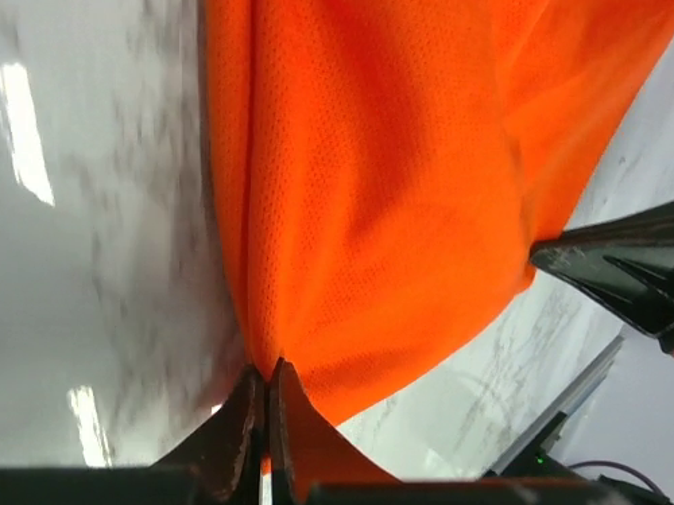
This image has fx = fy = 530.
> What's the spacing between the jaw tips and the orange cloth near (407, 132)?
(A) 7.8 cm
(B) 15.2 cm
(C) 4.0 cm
A
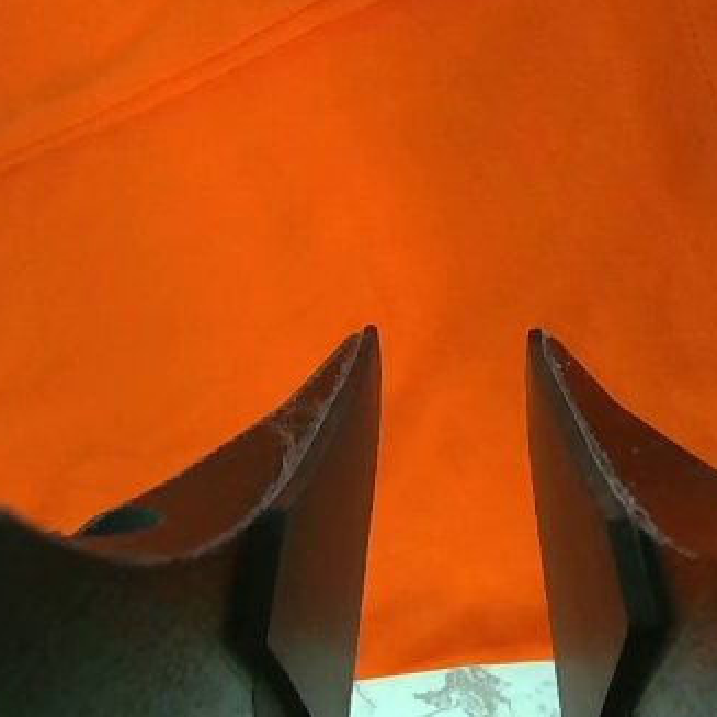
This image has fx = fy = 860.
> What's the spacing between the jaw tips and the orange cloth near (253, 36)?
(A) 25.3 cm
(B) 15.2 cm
B
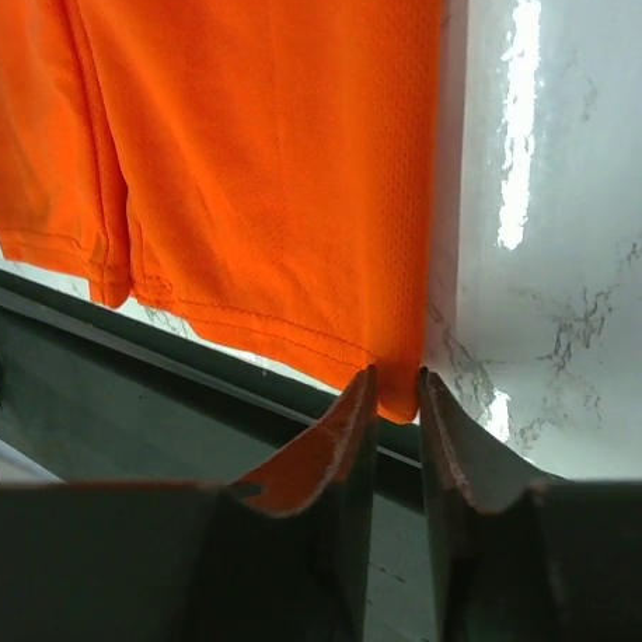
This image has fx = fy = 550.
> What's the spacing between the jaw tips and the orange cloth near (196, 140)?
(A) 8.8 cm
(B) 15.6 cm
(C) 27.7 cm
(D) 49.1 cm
A
